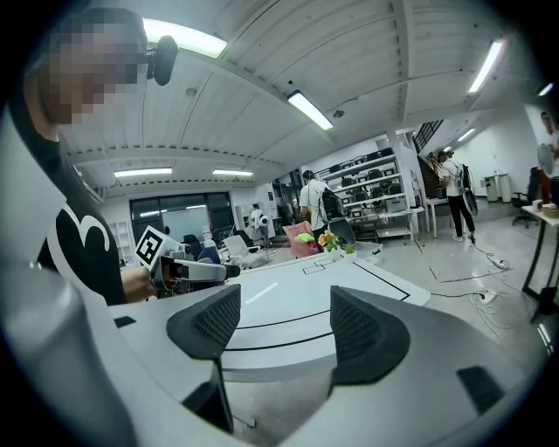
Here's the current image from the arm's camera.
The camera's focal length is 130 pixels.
How far away from the viewer does the table at (297, 306) sit? (in m) Roughly is fine. Answer in a sentence. Answer: I'd say 0.4m.
Is it the case that the spot at (202, 149) is closer to the camera than the spot at (230, 217)? (yes/no) Answer: yes
Farther one, the spot at (255, 160) or the spot at (245, 138)? Answer in a sentence. Answer: The spot at (255, 160) sits farther back.
What's the camera's distance to the spot at (349, 207)? (in m) Roughly is fine. Answer in a sentence. Answer: I'd say 3.3m.
How much greater is the camera distance to the spot at (387, 129) than to the spot at (384, 286)? (in m) Roughly is fine. Tell me briefly. Answer: Just about 2.1m.
